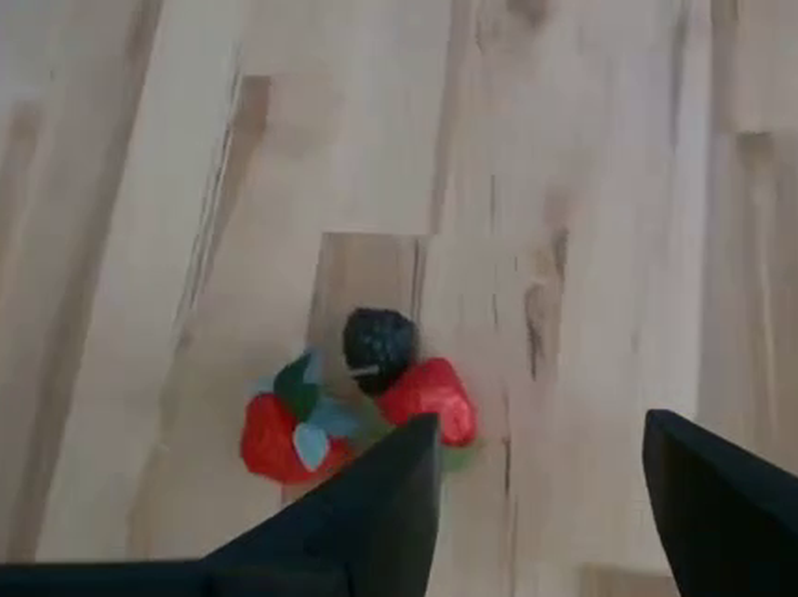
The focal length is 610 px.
1. What is the lateral distance, with direction, from the gripper tips to the dark berry near <378, 341>? In meters, please. Use signs: + is right.
-0.046
2. Going 0.2 m along the direction the fingers point: short of the dark berry near <378, 341> still?
no
